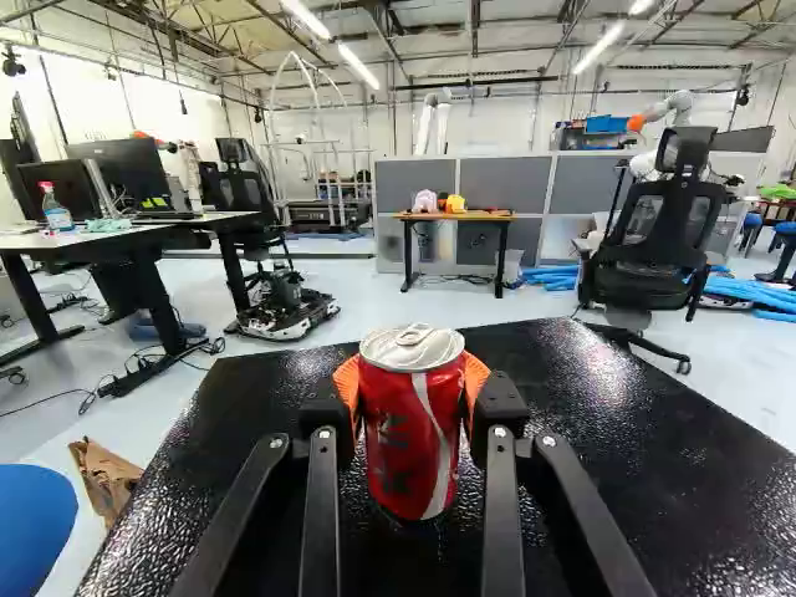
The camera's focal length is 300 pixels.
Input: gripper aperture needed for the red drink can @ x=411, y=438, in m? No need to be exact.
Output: The span of the red drink can @ x=411, y=438 from edge to edge is 0.05 m.
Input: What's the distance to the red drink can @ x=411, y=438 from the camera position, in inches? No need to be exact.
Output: Measured from the camera, the red drink can @ x=411, y=438 is 6 in away.
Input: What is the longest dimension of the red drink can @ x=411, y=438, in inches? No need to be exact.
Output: The length of the red drink can @ x=411, y=438 is about 4 in.
